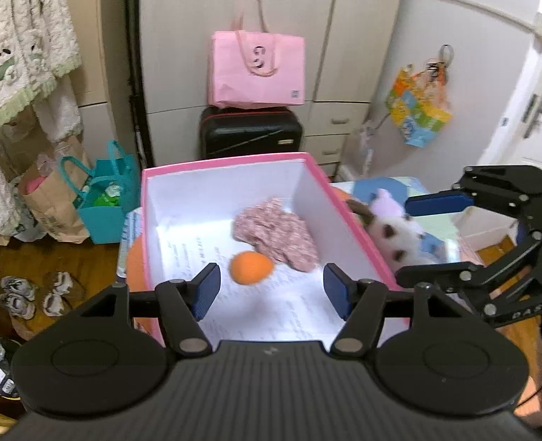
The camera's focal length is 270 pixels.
**Question:** how far away is pixel column 152, row 284 from the camera in this shot
**Answer:** The distance from the camera to pixel column 152, row 284 is 8in.

**Question:** how far away is pixel column 348, row 237 from the camera in this shot
**Answer:** The distance from the camera to pixel column 348, row 237 is 11in.

**Question:** how far away is pixel column 321, row 85 from the camera in this shot
**Answer:** The distance from the camera to pixel column 321, row 85 is 41in.

**Question:** how far away is pixel column 482, row 252 from the camera in this shot
**Answer:** The distance from the camera to pixel column 482, row 252 is 52in.

**Question:** how far away is pixel column 308, row 172 from the camera in this shot
**Answer:** The distance from the camera to pixel column 308, row 172 is 13in.

**Question:** how far away is pixel column 182, row 261 from the camera in this shot
**Answer:** The distance from the camera to pixel column 182, row 261 is 13in.

**Question:** What's the z-distance of pixel column 212, row 277 from the camera?
**Answer:** The depth at pixel column 212, row 277 is 5in.

